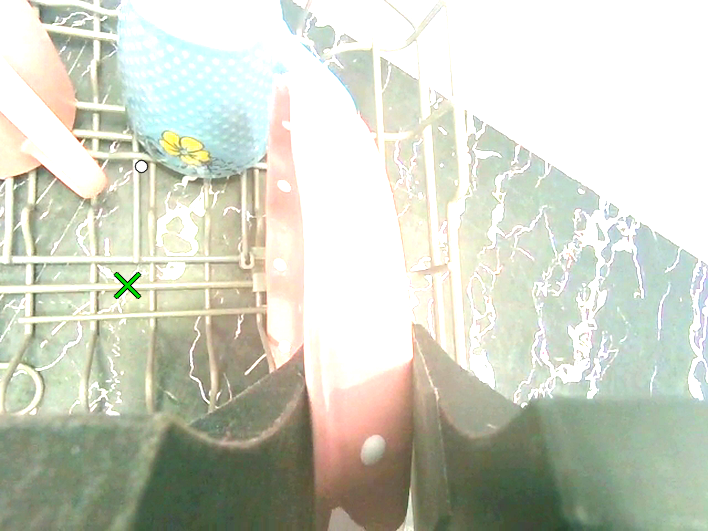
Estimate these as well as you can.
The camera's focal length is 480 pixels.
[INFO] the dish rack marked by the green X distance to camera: 26.2 cm.
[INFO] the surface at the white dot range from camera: 27.7 cm.
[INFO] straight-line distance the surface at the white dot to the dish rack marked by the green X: 6.9 cm.
